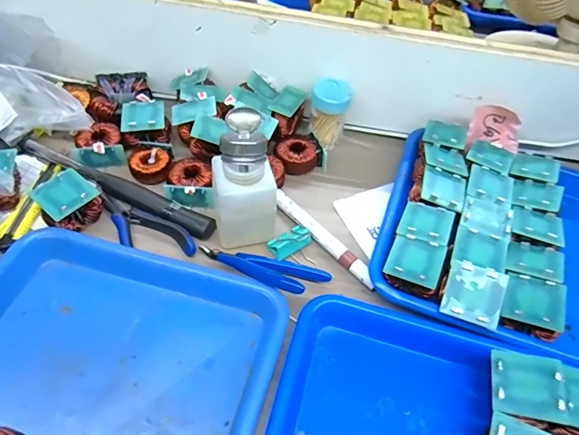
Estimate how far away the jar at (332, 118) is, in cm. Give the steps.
Opposite edges: (343, 80), (323, 149)
Physical size parallel to the image plane: about 8.4 cm
Size in the image = sqrt((343 - 323)^2 + (149 - 80)^2) = 72 px
Focal length: about 410 px
Depth = focal length * physical size / size in the image = 410 * 8.4 / 72 = 47.8 cm
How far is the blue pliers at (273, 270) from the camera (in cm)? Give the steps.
Opposite edges: (198, 247), (330, 280)
Physical size parallel to the image plane: about 12.7 cm
Size in the image = sqrt((330 - 198)^2 + (280 - 247)^2) = 136 px
Depth = focal length * physical size / size in the image = 410 * 12.7 / 136 = 38.3 cm
